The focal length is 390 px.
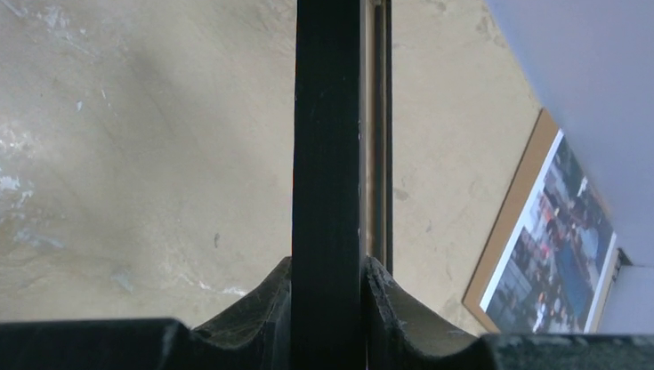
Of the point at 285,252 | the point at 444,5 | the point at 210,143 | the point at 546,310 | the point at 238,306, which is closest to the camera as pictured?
the point at 238,306

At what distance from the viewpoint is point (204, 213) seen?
1.109 feet

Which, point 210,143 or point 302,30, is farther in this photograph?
point 210,143

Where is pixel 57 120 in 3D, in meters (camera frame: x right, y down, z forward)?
(-0.198, -0.047, 0.288)

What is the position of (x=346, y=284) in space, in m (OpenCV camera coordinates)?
(0.005, 0.027, 0.106)

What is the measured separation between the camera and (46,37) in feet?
0.954

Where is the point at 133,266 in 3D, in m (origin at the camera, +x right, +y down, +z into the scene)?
(-0.151, 0.064, 0.304)

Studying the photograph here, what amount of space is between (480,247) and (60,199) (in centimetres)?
49.3

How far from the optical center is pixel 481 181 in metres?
0.562

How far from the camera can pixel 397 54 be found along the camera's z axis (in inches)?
19.38

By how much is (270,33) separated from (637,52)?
541mm

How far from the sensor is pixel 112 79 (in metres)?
0.311

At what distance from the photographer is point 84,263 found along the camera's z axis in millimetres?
286

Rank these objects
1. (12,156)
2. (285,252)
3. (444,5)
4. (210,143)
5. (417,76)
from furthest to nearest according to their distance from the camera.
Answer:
(444,5) > (417,76) > (285,252) > (210,143) > (12,156)

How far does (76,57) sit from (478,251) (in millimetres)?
508

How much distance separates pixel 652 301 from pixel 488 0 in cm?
69.4

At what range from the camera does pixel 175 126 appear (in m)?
0.334

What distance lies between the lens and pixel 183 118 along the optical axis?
338mm

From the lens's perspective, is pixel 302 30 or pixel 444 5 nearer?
pixel 302 30

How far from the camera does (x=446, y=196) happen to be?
0.515 meters

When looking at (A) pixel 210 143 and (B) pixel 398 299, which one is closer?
(B) pixel 398 299

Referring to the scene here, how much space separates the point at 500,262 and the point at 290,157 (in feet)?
1.200

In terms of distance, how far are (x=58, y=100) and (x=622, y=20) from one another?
2.263ft
